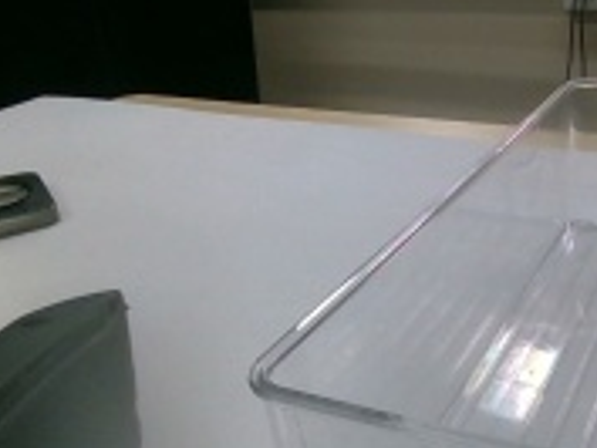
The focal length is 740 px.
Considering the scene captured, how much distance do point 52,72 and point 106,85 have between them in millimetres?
122

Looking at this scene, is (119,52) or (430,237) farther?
(119,52)

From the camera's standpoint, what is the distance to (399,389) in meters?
0.20

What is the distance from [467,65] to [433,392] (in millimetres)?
1489

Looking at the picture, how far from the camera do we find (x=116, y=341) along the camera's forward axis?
83 millimetres

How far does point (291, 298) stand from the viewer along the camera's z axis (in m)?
0.33

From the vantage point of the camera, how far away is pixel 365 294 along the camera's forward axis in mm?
179

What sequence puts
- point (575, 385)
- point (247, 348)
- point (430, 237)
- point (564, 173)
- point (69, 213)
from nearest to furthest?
point (430, 237) → point (575, 385) → point (247, 348) → point (564, 173) → point (69, 213)

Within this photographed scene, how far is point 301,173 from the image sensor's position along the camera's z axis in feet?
1.55

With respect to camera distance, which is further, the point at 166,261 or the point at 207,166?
the point at 207,166

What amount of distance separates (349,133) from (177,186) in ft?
0.43

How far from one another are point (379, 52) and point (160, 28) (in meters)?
0.49

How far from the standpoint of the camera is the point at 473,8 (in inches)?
61.32

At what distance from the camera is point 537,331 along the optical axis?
27.3 centimetres

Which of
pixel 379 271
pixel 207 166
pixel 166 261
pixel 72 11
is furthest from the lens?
pixel 72 11

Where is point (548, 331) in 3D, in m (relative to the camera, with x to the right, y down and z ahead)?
(0.097, 0.042, 0.272)

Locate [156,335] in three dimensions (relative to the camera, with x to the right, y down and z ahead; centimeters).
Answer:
(-5.7, 4.6, 31.3)

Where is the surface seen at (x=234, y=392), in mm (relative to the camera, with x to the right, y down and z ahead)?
(-22, 60, 266)

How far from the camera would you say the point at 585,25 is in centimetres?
143.9

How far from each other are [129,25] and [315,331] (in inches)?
58.82

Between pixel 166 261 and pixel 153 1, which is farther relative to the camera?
pixel 153 1

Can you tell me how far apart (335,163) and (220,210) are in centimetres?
9.1

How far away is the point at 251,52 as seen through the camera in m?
1.52
